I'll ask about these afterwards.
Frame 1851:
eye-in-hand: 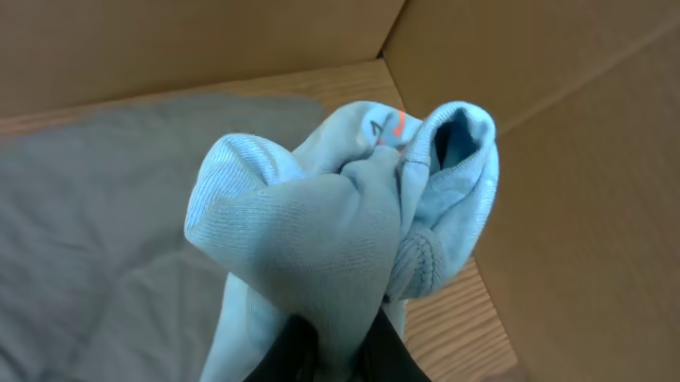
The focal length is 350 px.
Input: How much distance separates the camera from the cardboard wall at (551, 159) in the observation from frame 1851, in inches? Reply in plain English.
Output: 10.0 inches or so.
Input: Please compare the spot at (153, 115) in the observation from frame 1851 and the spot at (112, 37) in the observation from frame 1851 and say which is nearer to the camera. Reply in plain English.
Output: The spot at (112, 37) in the observation from frame 1851 is closer to the camera.
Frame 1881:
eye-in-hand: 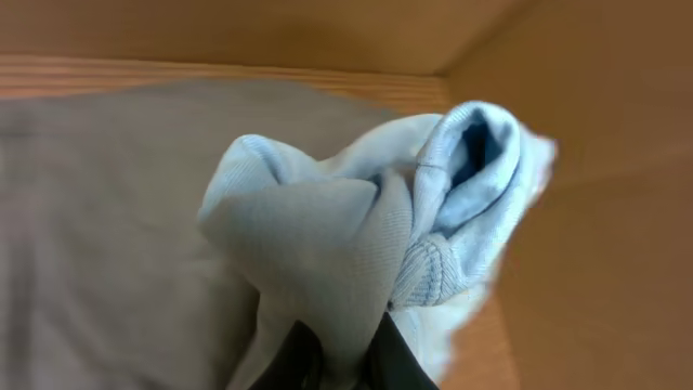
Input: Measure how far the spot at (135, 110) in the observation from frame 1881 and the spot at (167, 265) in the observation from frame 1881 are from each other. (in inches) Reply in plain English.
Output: Roughly 4.9 inches.
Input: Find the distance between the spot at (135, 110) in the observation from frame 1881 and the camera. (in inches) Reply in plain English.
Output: It's about 10.9 inches away.
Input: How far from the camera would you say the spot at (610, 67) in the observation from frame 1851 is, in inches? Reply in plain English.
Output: Approximately 8.0 inches.
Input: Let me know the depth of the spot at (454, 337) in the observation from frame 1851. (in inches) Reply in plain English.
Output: 13.3 inches, roughly.
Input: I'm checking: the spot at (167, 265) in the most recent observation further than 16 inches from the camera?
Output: No.
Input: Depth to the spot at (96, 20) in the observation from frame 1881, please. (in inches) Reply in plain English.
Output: Approximately 10.0 inches.
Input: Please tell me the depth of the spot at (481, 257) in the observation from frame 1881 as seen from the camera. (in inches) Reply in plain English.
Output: It's roughly 4.0 inches from the lens.
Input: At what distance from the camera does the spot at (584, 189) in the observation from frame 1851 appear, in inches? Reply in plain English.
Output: 9.3 inches, roughly.
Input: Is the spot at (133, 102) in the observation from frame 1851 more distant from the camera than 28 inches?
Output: No.
